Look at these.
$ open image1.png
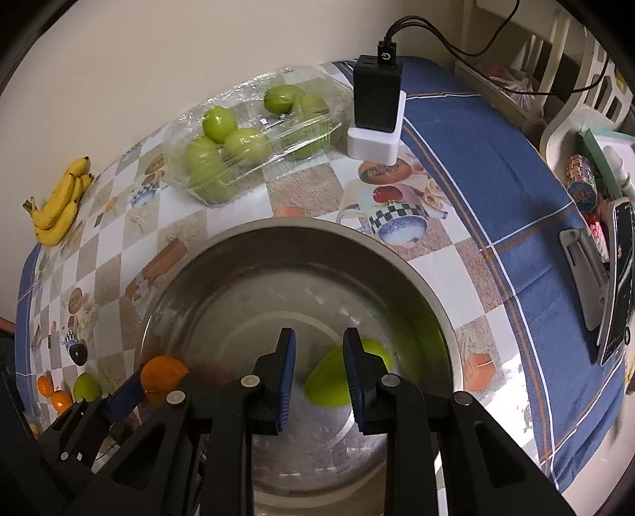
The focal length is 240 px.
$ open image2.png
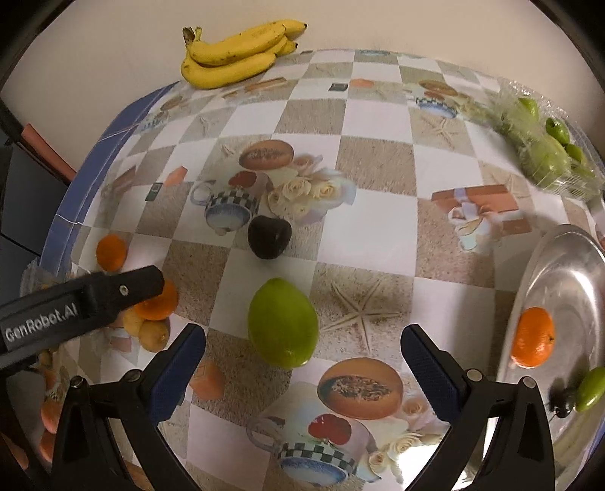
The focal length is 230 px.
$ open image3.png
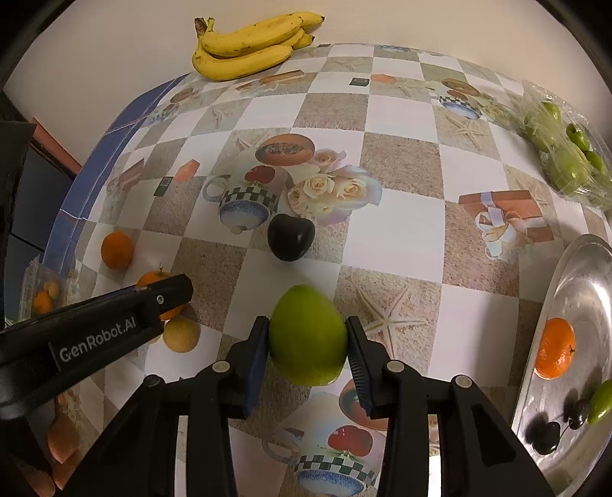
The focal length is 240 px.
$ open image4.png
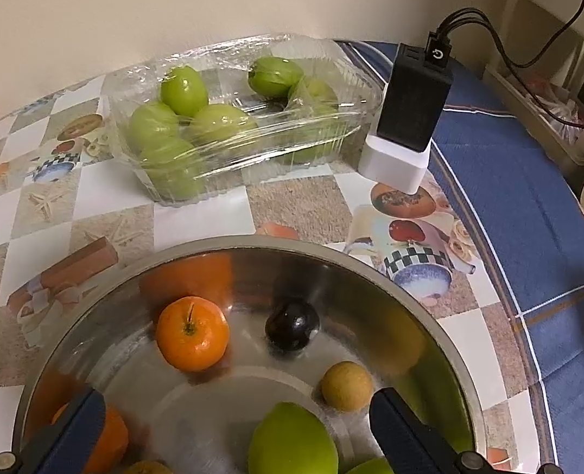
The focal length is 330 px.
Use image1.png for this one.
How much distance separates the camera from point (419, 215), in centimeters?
18.7 cm

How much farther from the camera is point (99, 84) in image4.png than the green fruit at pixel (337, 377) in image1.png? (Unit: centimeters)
19.7 cm

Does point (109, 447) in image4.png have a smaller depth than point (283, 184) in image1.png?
Yes

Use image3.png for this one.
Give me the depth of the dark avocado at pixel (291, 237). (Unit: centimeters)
13.4 cm

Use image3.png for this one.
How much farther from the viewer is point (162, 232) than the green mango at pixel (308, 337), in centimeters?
8.7 cm

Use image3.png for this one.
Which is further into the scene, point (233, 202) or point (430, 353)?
Point (233, 202)

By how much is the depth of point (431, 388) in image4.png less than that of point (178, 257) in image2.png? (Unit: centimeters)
3.4 cm

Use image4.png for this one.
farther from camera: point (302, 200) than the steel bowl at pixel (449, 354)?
Yes

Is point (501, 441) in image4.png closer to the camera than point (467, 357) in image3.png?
No

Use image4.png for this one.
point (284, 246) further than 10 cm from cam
Yes

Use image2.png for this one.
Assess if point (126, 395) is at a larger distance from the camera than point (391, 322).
No

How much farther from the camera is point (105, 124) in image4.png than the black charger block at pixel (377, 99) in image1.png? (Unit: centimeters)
12.1 cm

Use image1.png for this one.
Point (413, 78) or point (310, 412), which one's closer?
Point (310, 412)

